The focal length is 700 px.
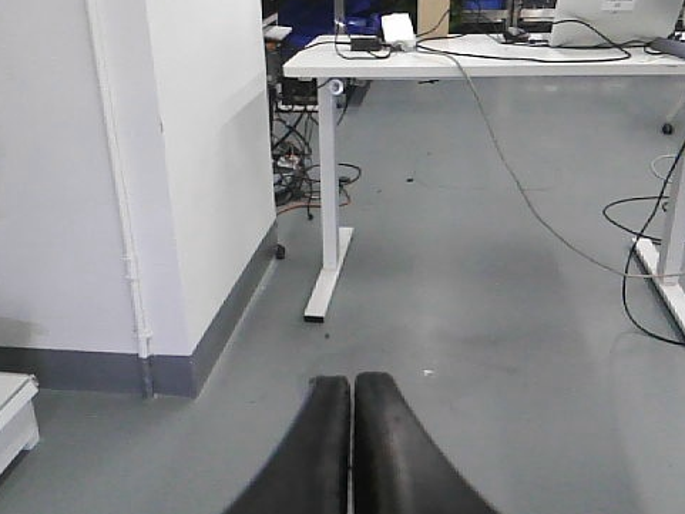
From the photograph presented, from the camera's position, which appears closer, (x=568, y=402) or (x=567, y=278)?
(x=568, y=402)

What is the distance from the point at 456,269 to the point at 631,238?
69.6 centimetres

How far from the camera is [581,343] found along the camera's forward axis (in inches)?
76.41

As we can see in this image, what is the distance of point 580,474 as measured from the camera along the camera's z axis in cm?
149.2

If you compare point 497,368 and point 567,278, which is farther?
point 567,278

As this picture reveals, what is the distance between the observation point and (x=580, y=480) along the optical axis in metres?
1.478

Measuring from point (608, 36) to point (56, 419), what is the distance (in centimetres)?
173.4

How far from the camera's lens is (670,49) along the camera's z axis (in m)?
1.835

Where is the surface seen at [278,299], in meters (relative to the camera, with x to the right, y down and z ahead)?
(-0.200, 0.134, 2.200)

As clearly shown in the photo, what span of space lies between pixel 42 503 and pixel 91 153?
72.6cm

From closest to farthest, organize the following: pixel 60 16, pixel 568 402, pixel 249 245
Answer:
pixel 60 16
pixel 568 402
pixel 249 245

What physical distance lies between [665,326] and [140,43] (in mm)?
1546

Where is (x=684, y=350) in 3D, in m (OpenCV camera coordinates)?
(0.900, 0.248, 1.873)

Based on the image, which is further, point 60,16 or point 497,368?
point 497,368

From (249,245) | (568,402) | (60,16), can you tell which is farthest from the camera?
(249,245)

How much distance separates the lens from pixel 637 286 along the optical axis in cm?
222.4

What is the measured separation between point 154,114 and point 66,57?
0.685 feet

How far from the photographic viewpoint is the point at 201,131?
169.3cm

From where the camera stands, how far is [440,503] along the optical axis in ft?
0.261

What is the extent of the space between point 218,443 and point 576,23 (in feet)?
4.700

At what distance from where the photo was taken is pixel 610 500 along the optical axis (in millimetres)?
1425

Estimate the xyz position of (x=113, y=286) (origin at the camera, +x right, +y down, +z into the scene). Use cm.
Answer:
(-52.7, 6.9, 163.4)

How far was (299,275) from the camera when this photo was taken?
2.348 meters
